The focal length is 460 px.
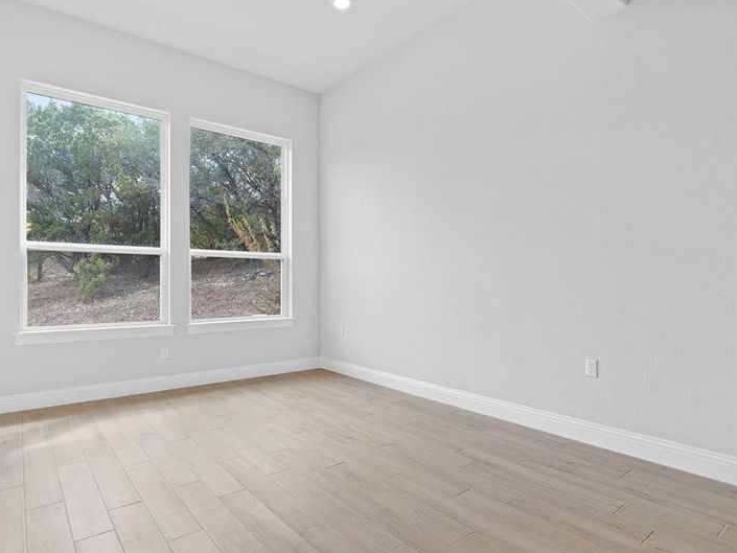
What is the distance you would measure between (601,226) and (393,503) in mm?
1986

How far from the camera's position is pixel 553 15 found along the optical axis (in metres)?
3.00

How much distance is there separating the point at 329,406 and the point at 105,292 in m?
2.09

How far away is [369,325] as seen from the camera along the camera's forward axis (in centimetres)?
440

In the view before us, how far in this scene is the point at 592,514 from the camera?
1982 mm

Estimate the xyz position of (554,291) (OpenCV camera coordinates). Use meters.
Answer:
(1.20, 0.10, 3.02)

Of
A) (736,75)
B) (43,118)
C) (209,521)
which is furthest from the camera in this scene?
(43,118)

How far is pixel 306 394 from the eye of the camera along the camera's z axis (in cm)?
385

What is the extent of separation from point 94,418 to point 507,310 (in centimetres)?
300

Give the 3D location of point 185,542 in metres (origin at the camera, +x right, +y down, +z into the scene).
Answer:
(-0.69, 1.00, 1.68)

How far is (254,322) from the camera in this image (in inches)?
176

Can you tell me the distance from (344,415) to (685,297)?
2.20m

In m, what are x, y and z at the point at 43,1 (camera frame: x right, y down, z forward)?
(-2.42, -2.04, 3.25)

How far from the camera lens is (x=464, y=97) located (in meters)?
3.57

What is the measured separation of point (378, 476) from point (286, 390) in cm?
184

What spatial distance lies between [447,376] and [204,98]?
3318 millimetres

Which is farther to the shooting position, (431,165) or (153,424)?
(431,165)

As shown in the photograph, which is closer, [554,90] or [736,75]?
[736,75]

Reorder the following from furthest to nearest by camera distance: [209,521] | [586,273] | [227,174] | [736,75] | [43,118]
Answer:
[227,174] > [43,118] > [586,273] > [736,75] > [209,521]

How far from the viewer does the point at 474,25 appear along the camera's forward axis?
347 centimetres

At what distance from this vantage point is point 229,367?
4312 millimetres

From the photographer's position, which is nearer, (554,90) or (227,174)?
(554,90)

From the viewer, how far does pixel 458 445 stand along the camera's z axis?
2.75 meters
